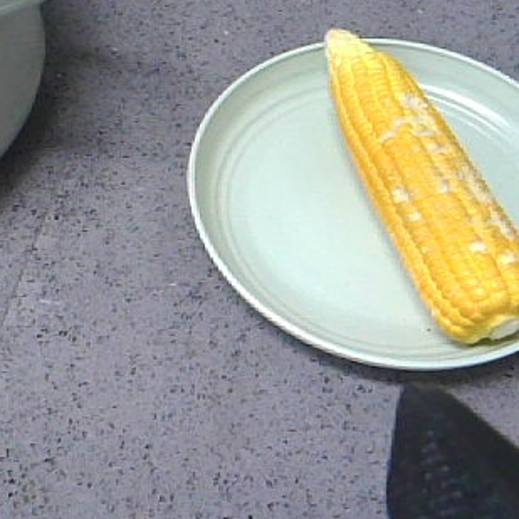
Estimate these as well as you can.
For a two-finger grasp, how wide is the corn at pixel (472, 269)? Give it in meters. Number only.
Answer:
0.045
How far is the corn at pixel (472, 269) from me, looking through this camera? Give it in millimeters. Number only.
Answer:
343
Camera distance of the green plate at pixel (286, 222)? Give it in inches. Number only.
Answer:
16.0
